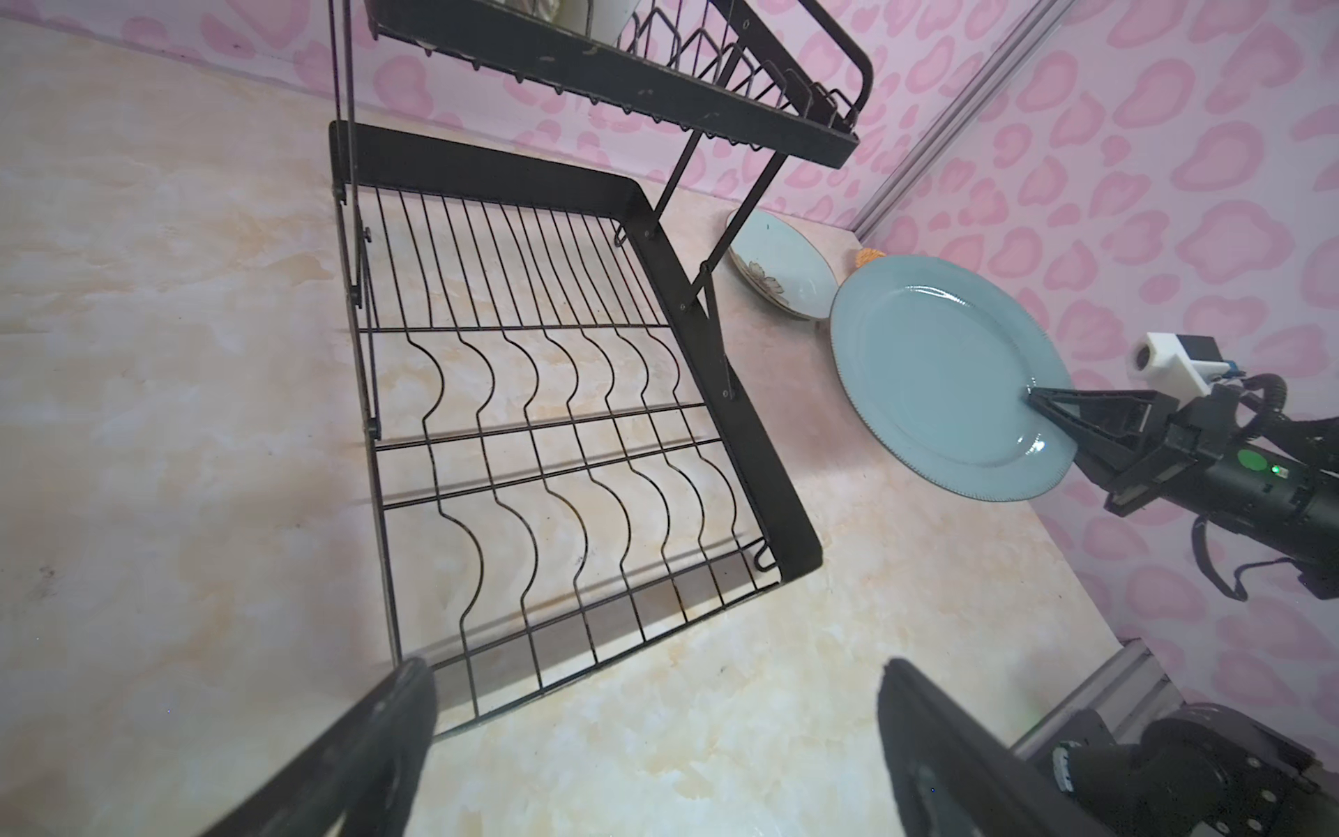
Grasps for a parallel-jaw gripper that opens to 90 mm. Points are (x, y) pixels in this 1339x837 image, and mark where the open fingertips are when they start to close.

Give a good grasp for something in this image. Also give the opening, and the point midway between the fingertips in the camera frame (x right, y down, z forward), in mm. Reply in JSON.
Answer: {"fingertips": [[356, 551], [406, 541]], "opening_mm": 27, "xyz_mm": [-164, 73, 285]}

